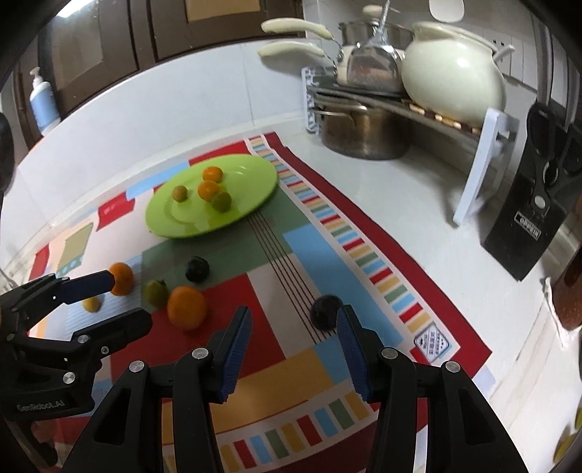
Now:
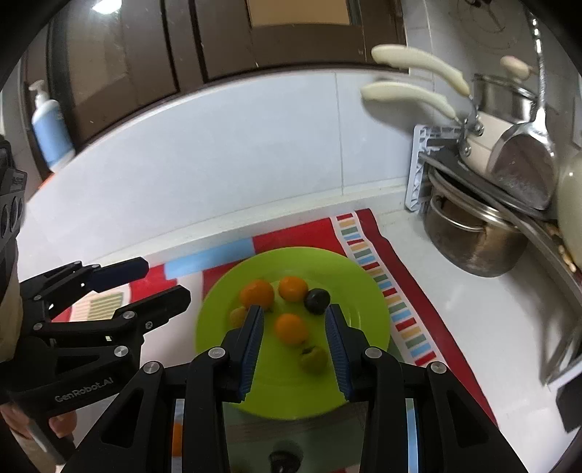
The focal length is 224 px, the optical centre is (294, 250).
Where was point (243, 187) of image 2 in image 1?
[181, 125]
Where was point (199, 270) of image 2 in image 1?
[151, 188]
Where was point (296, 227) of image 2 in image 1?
[219, 149]
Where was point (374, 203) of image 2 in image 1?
[278, 128]
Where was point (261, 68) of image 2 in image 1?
[194, 48]
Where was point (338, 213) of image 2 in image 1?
[250, 136]
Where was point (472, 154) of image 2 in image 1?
[339, 74]
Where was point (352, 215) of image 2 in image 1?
[260, 136]
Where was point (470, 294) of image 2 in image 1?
[357, 169]
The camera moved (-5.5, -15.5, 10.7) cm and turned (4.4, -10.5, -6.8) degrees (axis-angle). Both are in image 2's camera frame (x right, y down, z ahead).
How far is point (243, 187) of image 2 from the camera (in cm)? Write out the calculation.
Match in image 1: (181, 125)
Lens distortion: too large to triangulate
Depth ≈ 30.8 cm
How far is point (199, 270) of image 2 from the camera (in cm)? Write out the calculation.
Match in image 1: (151, 188)
Lens distortion: too large to triangulate
Depth ≈ 32.4 cm
